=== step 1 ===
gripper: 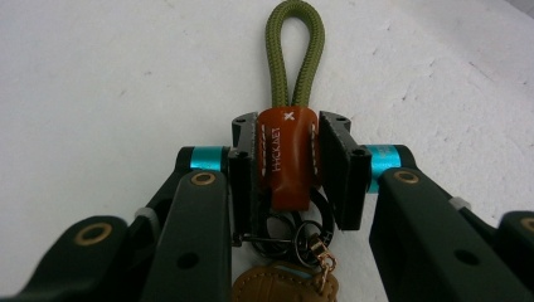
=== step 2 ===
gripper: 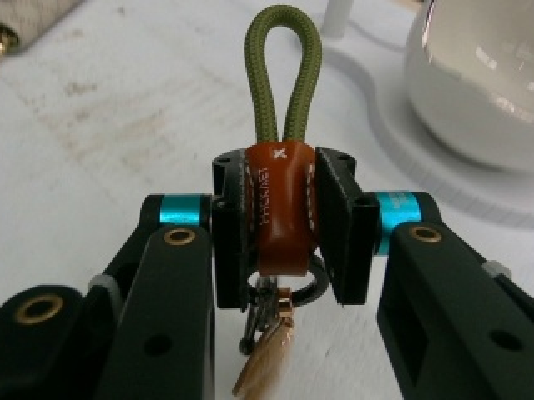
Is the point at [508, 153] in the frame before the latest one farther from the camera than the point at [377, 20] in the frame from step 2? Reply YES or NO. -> NO.
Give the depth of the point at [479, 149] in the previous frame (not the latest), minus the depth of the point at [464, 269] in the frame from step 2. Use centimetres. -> 4.8 centimetres.
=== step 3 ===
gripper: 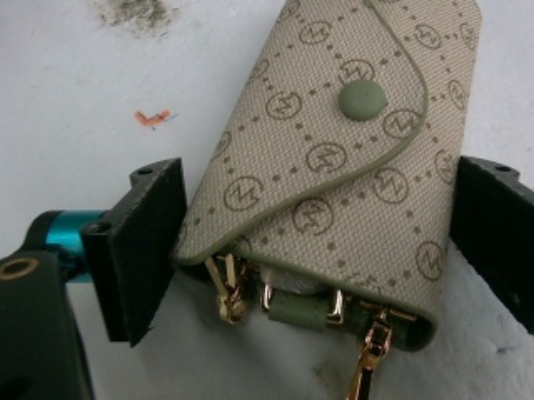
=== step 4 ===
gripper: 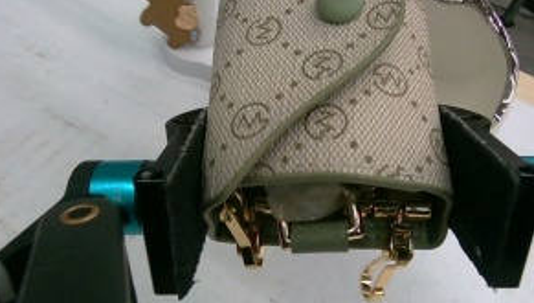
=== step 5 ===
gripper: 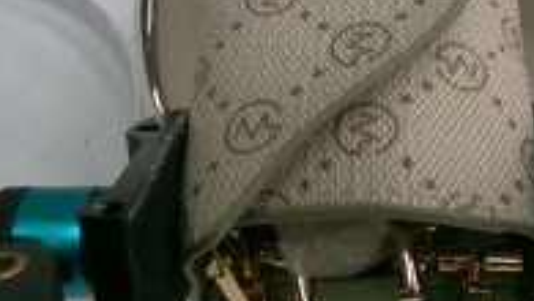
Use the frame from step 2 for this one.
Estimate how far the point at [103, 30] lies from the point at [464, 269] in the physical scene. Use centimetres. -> 32.7 centimetres.
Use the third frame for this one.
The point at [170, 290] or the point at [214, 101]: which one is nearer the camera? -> The point at [170, 290].
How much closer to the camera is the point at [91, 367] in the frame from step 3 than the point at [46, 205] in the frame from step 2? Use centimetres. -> 10.0 centimetres.
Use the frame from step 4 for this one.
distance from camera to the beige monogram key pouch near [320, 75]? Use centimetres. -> 9.2 centimetres.
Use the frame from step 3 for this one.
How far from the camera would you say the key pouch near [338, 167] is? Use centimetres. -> 7.3 centimetres.
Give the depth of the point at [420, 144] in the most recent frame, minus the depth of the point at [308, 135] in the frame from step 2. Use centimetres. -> -16.0 centimetres.
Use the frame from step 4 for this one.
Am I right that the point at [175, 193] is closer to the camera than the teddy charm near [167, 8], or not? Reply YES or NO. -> YES.
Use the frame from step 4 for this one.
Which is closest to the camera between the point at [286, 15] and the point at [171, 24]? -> The point at [286, 15].
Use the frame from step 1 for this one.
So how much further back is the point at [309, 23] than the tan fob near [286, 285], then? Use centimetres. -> 4.7 centimetres.
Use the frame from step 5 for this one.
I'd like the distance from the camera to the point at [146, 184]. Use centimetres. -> 8.4 centimetres.
